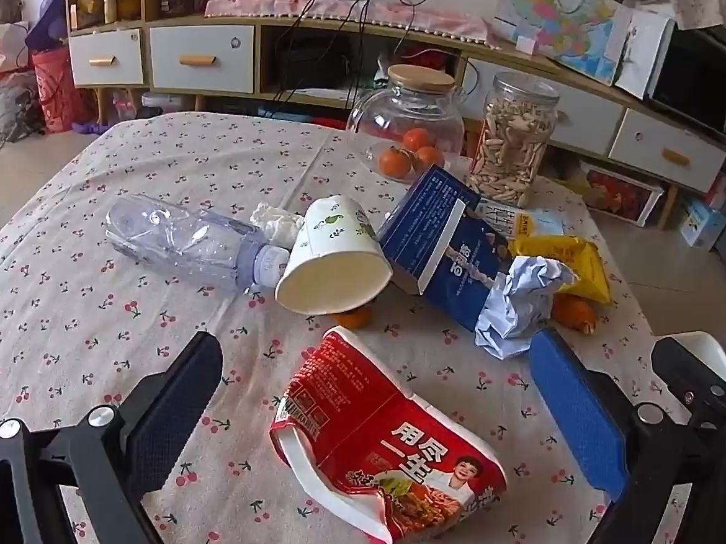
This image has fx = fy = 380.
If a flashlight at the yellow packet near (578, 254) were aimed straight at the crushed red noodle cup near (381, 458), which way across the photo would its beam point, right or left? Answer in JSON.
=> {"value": "left"}
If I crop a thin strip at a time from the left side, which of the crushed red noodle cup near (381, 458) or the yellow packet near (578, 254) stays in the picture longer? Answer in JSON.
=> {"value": "the yellow packet"}
